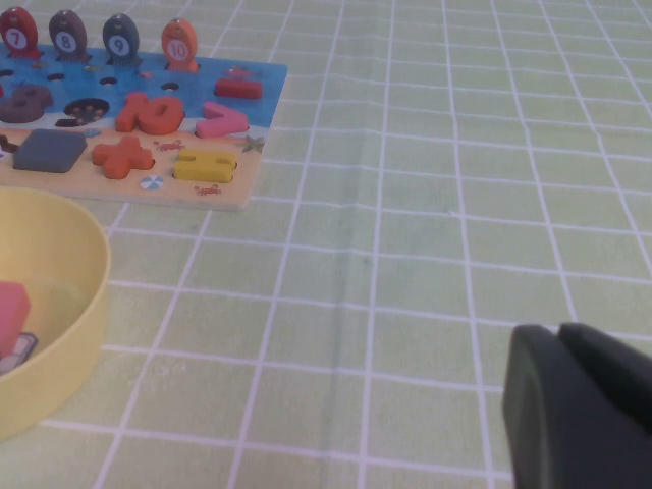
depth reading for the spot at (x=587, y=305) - 311 mm
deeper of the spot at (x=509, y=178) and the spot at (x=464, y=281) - the spot at (x=509, y=178)
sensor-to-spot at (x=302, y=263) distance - 337 mm
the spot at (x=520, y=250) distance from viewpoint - 344 mm
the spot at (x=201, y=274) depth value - 332 mm
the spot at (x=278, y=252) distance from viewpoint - 345 mm
